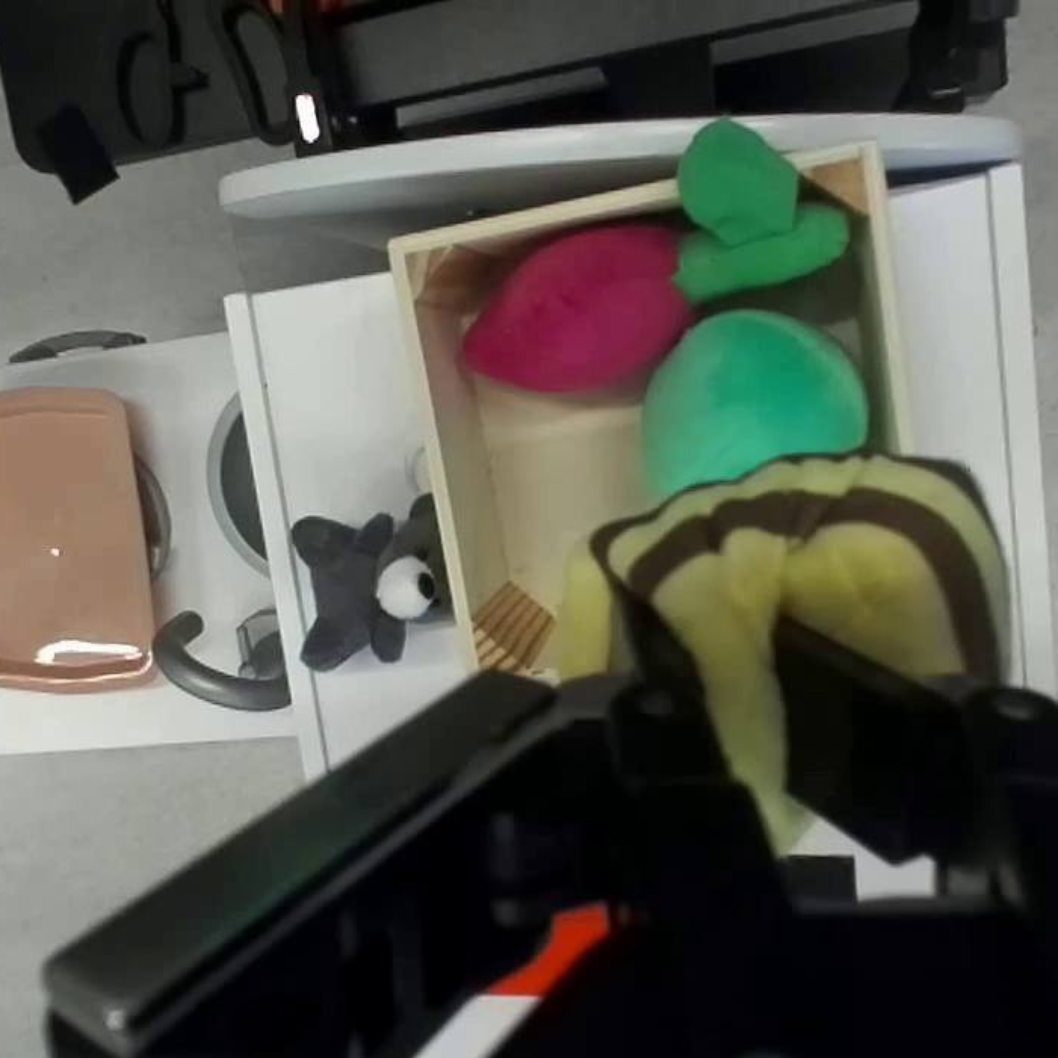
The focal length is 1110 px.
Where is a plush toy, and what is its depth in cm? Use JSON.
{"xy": [584, 319], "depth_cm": 30.9}
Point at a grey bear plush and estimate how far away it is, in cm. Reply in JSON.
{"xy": [375, 564], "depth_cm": 36.7}
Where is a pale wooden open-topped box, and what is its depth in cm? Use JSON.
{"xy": [531, 455], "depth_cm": 37.4}
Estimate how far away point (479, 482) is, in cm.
35.9
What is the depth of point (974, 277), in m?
0.332
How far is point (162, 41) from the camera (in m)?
0.505
